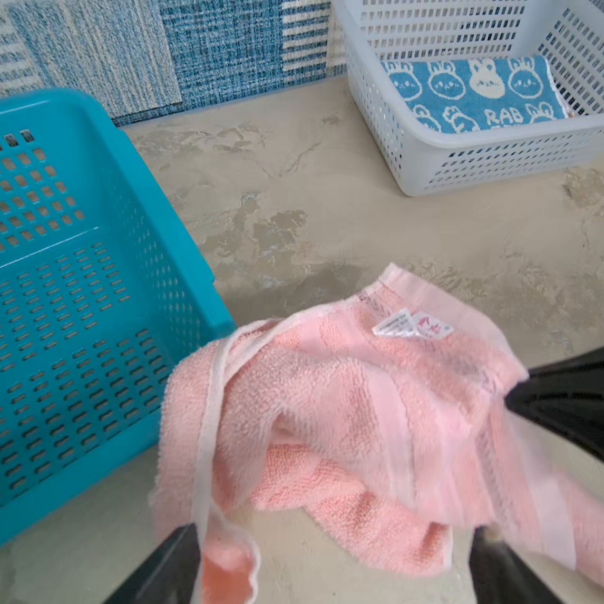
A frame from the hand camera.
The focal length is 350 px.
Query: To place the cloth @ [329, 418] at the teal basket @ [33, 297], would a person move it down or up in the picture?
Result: up
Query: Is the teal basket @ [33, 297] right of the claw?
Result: no
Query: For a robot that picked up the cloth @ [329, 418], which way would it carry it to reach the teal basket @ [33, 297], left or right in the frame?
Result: left
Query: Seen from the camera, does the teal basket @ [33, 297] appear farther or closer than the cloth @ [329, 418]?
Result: farther
